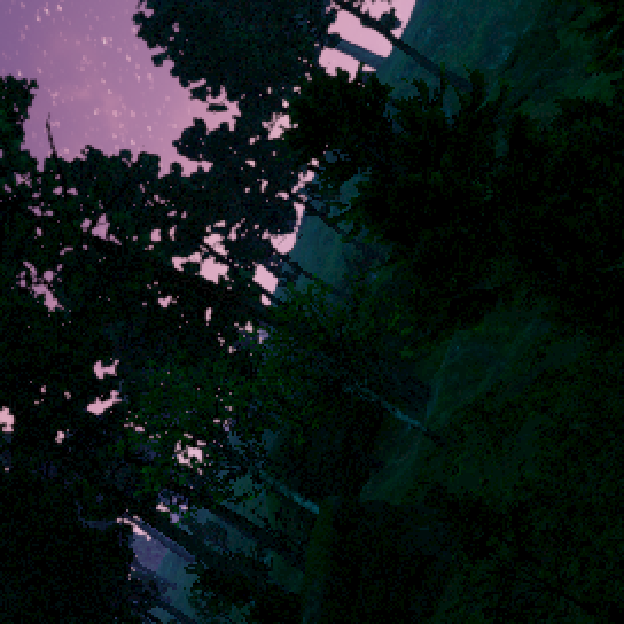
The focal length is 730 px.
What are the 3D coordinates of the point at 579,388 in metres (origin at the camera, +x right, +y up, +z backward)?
(9.23, -3.04, -28.49)

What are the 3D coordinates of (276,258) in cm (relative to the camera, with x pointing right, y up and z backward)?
(-431, 523, -8269)

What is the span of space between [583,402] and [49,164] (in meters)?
43.2

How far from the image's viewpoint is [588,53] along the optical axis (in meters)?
65.2

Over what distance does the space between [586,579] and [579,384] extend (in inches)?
472

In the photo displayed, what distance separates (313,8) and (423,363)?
38.5 m

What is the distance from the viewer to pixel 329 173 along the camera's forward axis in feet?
85.8

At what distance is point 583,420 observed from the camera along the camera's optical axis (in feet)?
85.8

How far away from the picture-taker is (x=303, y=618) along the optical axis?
87.2 ft

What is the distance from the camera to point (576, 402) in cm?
2795

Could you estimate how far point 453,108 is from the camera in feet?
279

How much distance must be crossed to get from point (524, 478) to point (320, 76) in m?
15.1

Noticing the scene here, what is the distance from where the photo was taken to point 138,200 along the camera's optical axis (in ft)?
224

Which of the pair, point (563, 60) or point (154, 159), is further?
point (154, 159)

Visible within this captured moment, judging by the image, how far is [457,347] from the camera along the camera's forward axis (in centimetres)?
4886

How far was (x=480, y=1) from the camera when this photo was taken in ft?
297

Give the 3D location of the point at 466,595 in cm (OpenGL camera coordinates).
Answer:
(509, -944, -2438)

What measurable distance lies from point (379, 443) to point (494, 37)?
146 ft

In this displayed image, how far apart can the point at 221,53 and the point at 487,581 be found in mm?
56865
